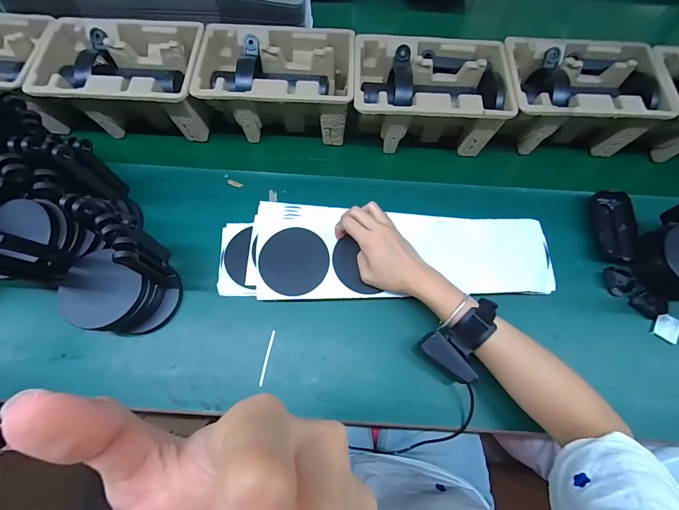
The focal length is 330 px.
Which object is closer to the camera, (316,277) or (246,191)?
(316,277)

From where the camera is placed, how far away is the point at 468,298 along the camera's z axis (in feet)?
1.314

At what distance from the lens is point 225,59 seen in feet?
1.754

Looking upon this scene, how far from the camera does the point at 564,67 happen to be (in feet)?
1.651

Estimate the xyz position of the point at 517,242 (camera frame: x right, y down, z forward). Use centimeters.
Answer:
(25.3, -1.7, 47.3)

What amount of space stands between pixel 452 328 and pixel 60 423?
1.240 ft

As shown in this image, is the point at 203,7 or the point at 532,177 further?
the point at 532,177

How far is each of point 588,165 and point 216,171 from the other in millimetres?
636

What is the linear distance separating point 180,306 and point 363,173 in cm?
36.0

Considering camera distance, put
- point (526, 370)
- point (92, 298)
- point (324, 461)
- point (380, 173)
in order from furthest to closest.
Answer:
point (380, 173) → point (92, 298) → point (526, 370) → point (324, 461)

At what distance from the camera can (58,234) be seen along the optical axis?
16.17 inches

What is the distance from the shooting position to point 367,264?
1.392 feet

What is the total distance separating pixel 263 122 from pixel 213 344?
1.210ft

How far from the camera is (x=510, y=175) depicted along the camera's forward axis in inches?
23.65

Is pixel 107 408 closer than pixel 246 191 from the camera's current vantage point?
Yes

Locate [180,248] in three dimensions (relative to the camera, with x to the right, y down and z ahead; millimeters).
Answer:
(-231, -10, 485)

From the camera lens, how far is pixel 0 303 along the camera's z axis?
0.440m

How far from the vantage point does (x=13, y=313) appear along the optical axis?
43.5cm

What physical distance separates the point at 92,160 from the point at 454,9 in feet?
2.629

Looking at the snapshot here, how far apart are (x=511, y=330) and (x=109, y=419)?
38.3 cm

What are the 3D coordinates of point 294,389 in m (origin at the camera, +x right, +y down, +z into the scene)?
(-0.056, 0.167, 0.415)

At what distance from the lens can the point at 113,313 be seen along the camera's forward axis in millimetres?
400

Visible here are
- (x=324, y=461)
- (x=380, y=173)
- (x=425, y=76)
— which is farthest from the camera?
(x=380, y=173)
